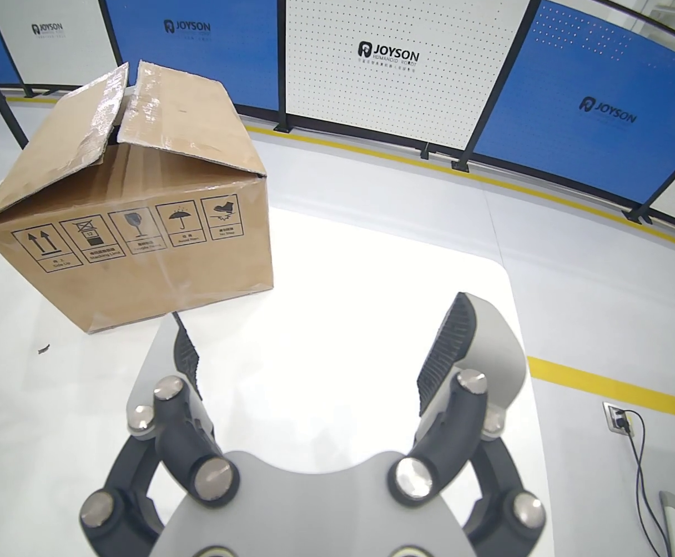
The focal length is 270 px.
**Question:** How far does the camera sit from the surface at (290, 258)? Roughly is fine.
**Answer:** 41cm

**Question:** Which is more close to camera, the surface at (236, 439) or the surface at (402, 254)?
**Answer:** The surface at (236, 439)

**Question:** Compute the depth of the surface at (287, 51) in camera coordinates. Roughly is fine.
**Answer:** 165cm

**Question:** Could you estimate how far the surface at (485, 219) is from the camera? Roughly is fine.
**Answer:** 171cm

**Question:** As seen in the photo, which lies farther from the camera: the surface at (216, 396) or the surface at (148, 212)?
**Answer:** The surface at (216, 396)

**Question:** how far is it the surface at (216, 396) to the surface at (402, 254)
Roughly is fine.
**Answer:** 33cm

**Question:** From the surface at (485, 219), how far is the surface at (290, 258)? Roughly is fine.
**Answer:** 168cm

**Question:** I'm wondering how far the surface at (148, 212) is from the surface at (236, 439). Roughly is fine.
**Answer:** 23cm

